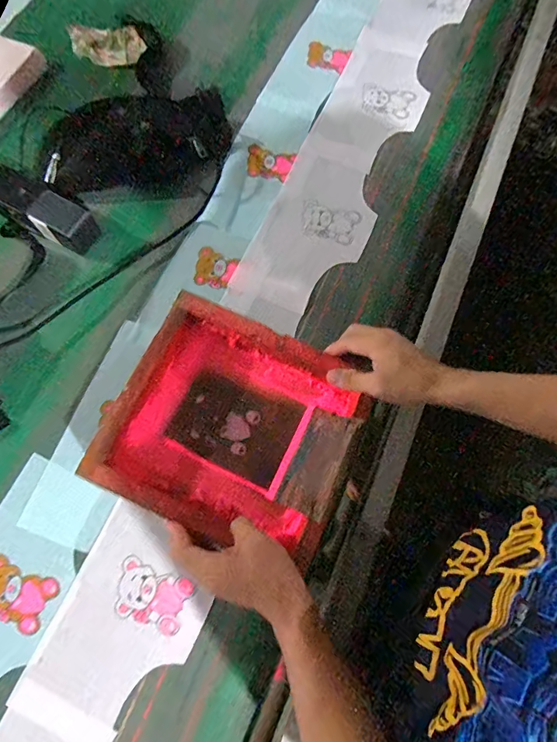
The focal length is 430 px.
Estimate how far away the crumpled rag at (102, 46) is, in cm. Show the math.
Endpoints: (71, 46), (147, 47)
Physical size ~ 13.2 cm
Size in pixels = sqrt((147 - 71)**2 + (47 - 46)**2) = 76 px
Depth = focal length * physical size / size in pixels = 430 * 13.2 / 76 = 74.7 cm
